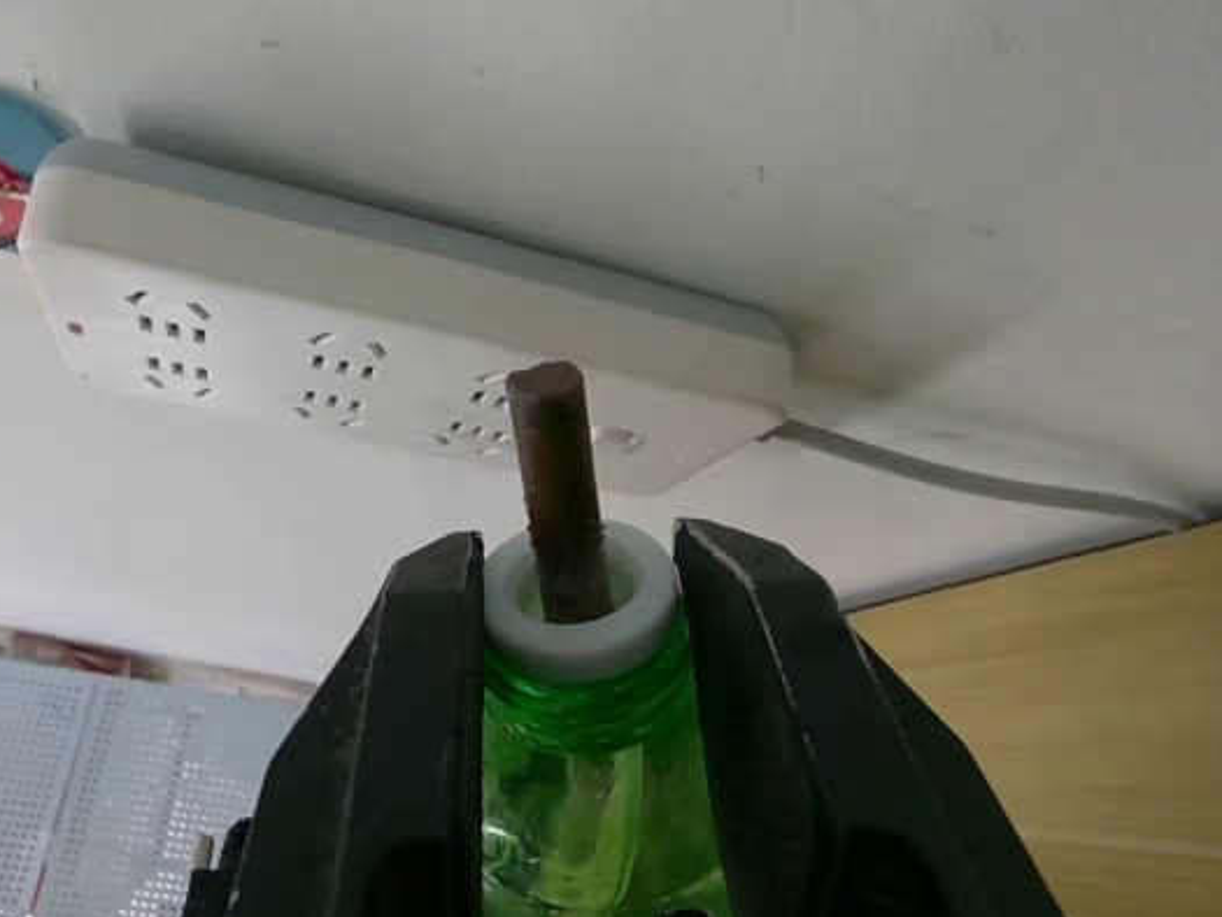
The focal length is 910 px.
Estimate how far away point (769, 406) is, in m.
0.23
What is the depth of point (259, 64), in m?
0.19
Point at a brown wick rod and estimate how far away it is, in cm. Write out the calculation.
Position in the image: (555, 466)
Endpoints: (542, 365), (583, 622)
Apparent size = sqrt((583 - 542)**2 + (622 - 365)**2) = 260 px
Real size ~ 2.6 cm
Depth = focal length * real size / apparent size = 910 * 2.6 / 260 = 9.1 cm
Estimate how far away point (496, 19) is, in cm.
16.4
